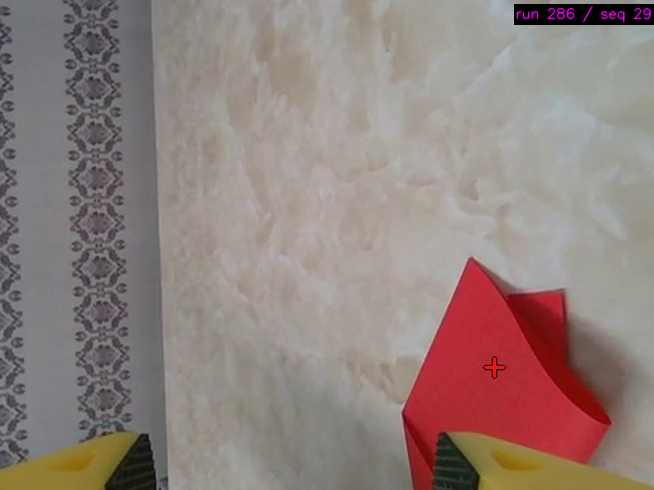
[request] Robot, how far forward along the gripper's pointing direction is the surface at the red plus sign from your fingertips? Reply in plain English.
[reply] 130 millimetres along the approach axis.
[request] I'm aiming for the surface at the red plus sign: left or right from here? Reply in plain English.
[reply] I'd say right.
